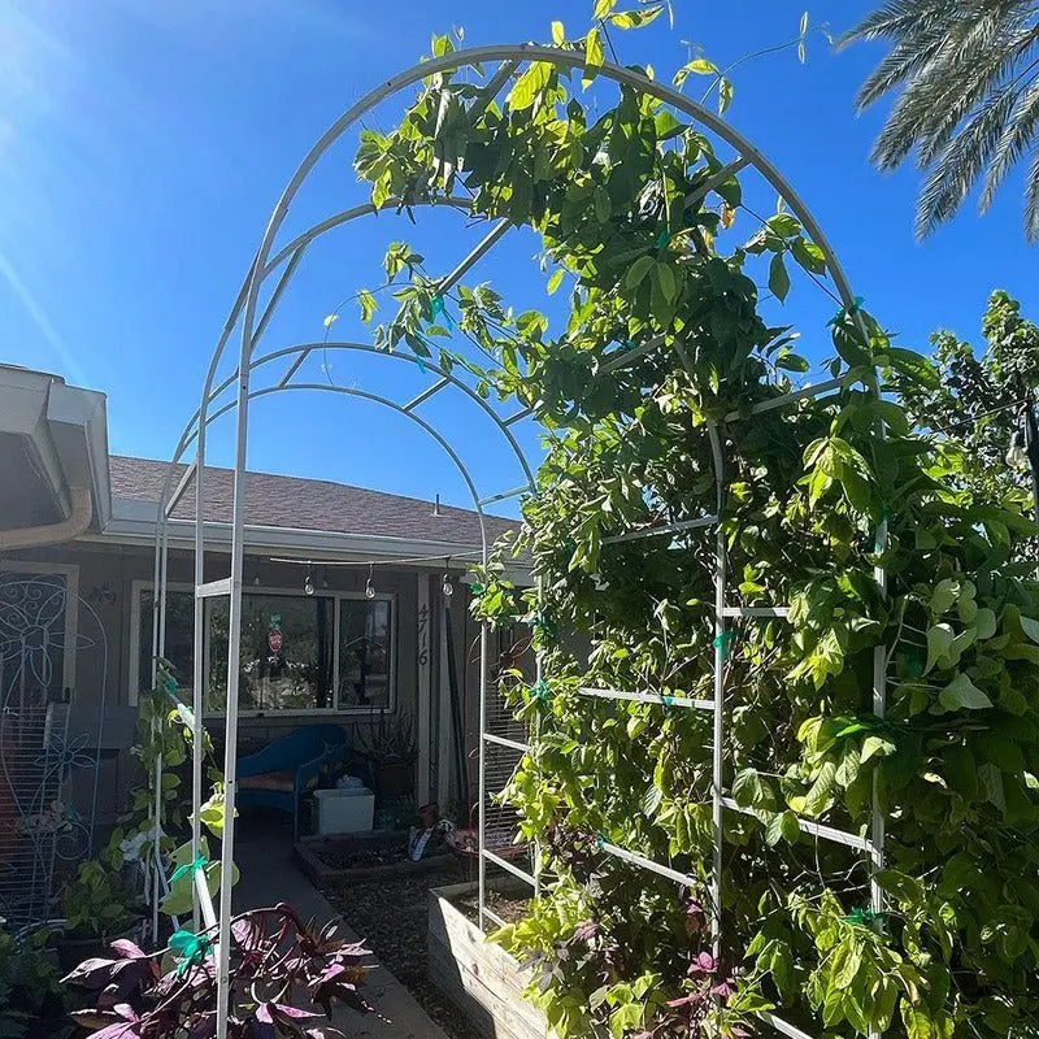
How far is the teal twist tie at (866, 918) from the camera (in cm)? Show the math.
Edge pixels: (846, 915), (884, 924)
Physical size ~ 8.7 cm
Apparent size = sqrt((884 - 846)**2 + (924 - 915)**2) = 39 px
Focal length ~ 820 px
Depth = focal length * physical size / apparent size = 820 * 8.7 / 39 = 182.9 cm
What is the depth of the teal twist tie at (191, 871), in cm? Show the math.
Edge pixels: (169, 878), (208, 862)
Physical size ~ 12.2 cm
Apparent size = sqrt((208 - 169)**2 + (878 - 862)**2) = 42 px
Depth = focal length * physical size / apparent size = 820 * 12.2 / 42 = 238.2 cm
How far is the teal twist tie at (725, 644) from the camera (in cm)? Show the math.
Edge pixels: (729, 629), (724, 662)
Physical size ~ 9.9 cm
Apparent size = sqrt((729 - 724)**2 + (662 - 629)**2) = 33 px
Depth = focal length * physical size / apparent size = 820 * 9.9 / 33 = 246.0 cm
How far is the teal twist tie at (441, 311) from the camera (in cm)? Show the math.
Edge pixels: (436, 291), (448, 327)
Physical size ~ 12.3 cm
Apparent size = sqrt((448 - 436)**2 + (327 - 291)**2) = 38 px
Depth = focal length * physical size / apparent size = 820 * 12.3 / 38 = 265.4 cm
